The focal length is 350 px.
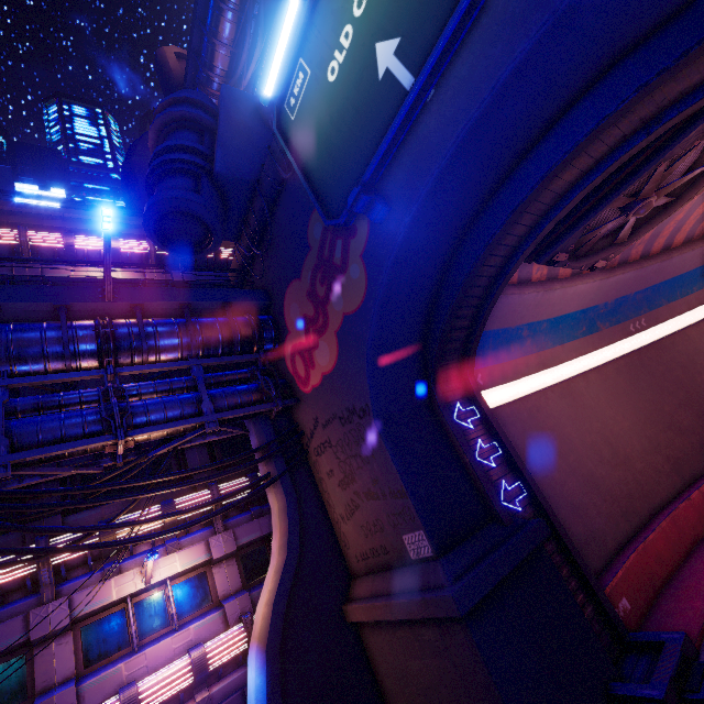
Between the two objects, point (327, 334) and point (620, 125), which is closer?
point (620, 125)

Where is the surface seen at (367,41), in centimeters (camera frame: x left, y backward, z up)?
(-37, -824, 728)

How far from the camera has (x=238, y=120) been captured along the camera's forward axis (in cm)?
1567

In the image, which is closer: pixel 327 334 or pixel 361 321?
pixel 361 321

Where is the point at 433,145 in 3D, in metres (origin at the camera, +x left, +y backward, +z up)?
(-1.83, -7.84, 4.60)

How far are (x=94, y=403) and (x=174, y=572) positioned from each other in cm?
647

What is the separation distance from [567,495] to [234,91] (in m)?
23.1

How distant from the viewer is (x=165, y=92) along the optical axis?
36.8 m

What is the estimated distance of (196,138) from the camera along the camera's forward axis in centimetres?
1432

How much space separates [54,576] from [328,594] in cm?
858

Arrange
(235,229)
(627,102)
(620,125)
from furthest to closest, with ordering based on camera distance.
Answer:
(235,229), (620,125), (627,102)

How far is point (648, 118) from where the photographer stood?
8.36m

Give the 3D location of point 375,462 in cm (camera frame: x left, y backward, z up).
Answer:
(-70, -1046, -329)

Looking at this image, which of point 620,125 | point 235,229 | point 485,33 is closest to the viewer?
point 485,33

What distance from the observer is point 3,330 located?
32.0 ft

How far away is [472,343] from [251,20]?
3218 cm

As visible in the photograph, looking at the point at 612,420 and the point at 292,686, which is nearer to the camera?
the point at 292,686

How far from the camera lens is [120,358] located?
442 inches

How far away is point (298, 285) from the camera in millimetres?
12984

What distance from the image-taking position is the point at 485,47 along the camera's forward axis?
6.73m

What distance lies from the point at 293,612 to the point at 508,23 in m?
15.2

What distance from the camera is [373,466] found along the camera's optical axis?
10.6m

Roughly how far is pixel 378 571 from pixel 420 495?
326 centimetres
